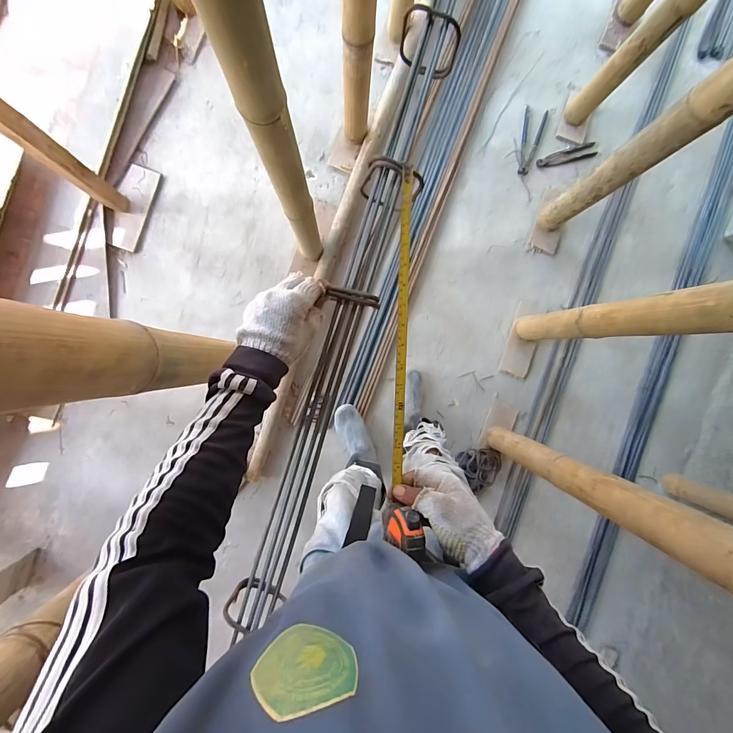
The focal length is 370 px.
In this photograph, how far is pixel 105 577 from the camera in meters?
0.257

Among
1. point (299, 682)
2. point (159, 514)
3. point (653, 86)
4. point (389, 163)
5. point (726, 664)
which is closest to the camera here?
point (299, 682)

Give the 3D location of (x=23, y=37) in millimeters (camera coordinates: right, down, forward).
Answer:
(-1288, -1236, 1390)

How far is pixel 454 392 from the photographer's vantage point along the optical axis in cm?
139.1

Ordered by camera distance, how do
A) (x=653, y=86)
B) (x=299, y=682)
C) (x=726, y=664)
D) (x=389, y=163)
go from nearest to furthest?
(x=299, y=682), (x=389, y=163), (x=726, y=664), (x=653, y=86)

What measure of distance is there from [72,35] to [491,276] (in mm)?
1831

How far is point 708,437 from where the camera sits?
4.351 ft

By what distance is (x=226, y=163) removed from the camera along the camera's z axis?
1408 mm

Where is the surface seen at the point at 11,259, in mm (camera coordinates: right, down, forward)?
(-1246, -375, 1299)

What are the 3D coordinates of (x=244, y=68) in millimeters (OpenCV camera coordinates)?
(-148, -362, 450)

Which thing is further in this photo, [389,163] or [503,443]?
[503,443]

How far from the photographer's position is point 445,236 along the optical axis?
1418 mm

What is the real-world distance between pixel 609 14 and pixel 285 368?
1.875 meters

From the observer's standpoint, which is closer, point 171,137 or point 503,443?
point 503,443

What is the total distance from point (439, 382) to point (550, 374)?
0.418m

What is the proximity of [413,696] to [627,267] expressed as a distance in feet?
5.084

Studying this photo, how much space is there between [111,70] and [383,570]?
184.1 centimetres

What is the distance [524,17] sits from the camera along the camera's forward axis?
1380mm

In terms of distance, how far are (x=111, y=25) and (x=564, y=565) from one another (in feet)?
8.646

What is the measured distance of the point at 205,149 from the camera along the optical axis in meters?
1.409

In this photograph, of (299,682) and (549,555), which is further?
(549,555)

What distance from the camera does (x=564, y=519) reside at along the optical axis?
4.566 ft

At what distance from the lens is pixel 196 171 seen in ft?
4.565
